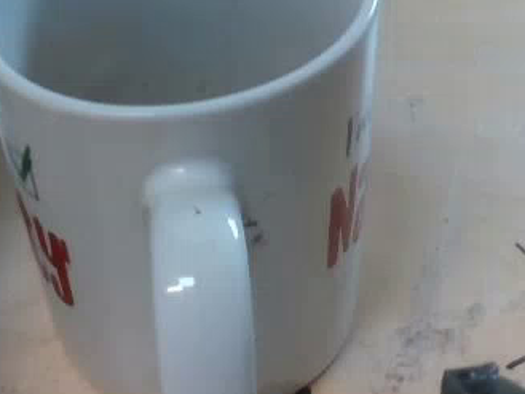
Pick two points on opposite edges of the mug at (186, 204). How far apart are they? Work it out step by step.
Real size: about 7.6 cm
Opposite edges: (16, 194), (361, 216)
Apparent size = sqrt((361 - 16)^2 + (216 - 194)^2) = 346 px
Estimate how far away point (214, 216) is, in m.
0.169
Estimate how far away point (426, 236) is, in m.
0.272
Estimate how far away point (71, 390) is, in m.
0.249
